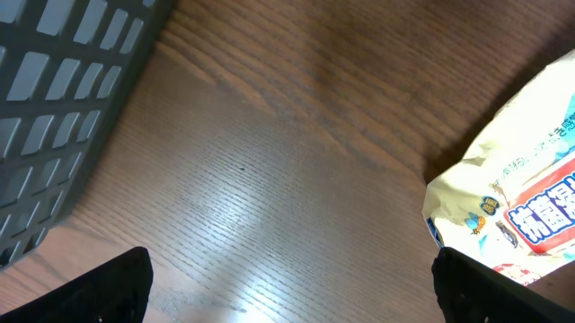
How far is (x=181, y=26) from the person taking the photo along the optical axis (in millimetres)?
245

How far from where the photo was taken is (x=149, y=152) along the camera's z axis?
265mm

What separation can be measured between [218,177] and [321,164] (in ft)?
0.30

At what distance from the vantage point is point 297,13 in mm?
238

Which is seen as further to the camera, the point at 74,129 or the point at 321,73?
the point at 321,73

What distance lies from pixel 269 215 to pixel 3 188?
180 millimetres

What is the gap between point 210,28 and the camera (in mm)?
244

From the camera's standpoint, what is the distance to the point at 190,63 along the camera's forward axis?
250mm

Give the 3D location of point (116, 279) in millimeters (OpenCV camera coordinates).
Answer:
(-46, 31, 77)

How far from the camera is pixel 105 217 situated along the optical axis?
0.913ft

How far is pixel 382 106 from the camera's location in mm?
245

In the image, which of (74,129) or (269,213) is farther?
(269,213)

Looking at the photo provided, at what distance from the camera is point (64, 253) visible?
28.7 centimetres

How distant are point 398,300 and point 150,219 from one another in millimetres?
246

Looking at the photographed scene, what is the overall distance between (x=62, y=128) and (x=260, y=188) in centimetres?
15.0

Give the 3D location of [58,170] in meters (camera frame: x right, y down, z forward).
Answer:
(-0.165, 0.005, 0.206)

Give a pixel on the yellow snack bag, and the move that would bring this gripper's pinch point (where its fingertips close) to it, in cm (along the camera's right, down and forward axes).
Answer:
[526, 170], offset (17.8, -2.7, 12.1)

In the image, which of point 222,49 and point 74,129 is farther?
point 222,49
